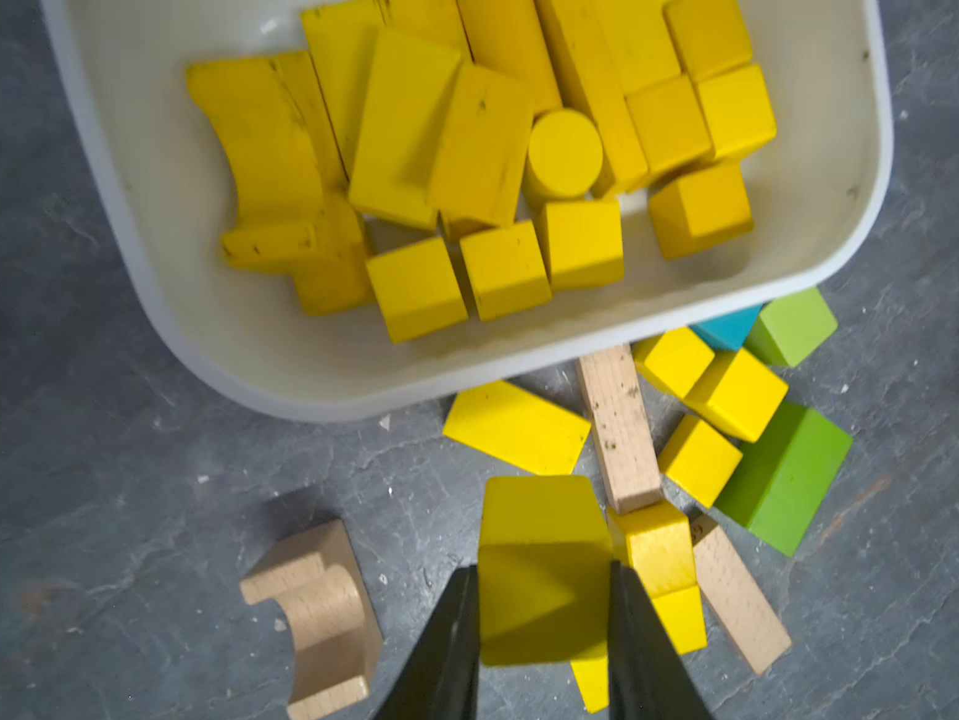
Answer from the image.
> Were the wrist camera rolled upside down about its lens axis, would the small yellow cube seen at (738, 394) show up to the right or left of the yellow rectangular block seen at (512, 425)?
left
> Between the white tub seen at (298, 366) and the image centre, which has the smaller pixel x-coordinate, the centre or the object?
the object
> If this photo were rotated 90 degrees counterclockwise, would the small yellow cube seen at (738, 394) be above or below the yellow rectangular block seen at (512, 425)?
above
